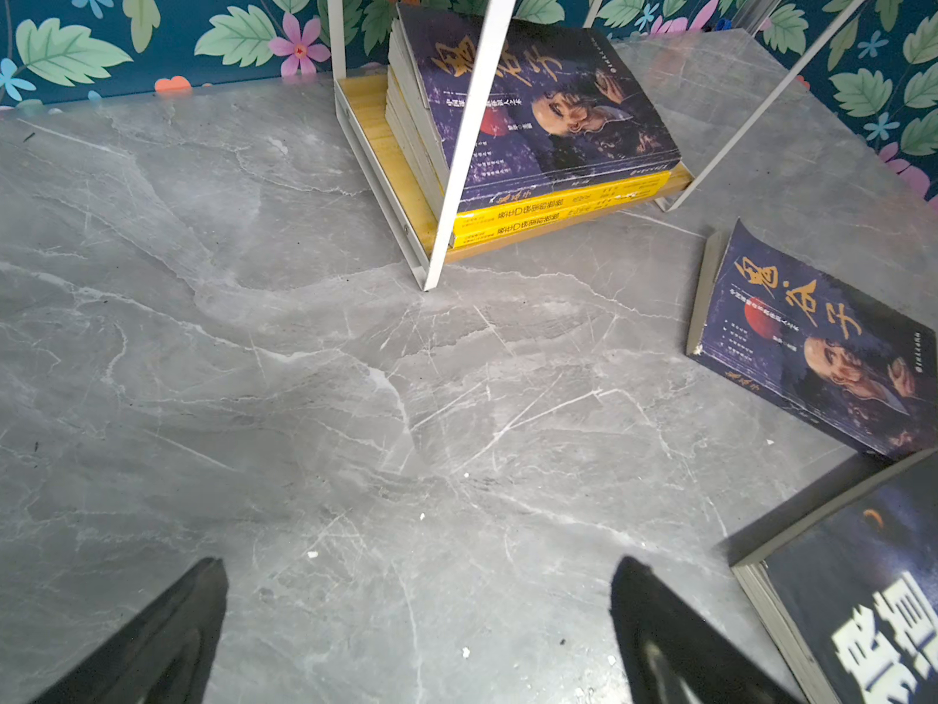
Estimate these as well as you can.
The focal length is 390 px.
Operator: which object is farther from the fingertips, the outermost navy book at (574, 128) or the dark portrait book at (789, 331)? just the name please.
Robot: dark portrait book
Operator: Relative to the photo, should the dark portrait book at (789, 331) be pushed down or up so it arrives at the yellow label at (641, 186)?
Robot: up
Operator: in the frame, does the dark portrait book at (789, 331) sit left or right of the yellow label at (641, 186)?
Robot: right
